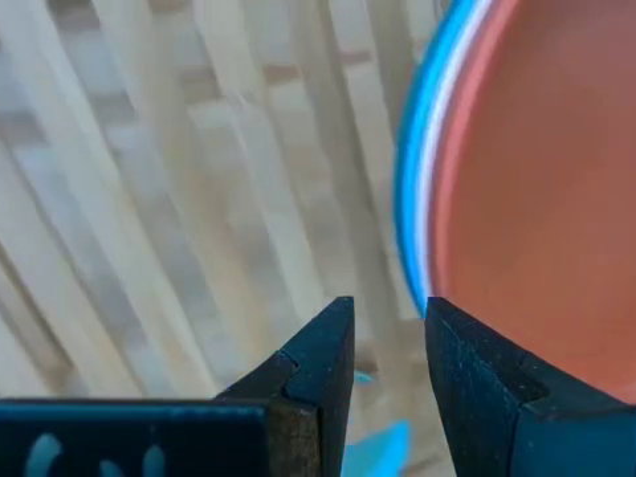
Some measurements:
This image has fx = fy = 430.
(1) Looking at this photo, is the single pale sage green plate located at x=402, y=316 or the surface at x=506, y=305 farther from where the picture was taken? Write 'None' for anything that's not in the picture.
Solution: None
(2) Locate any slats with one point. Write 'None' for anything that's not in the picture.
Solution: x=129, y=199
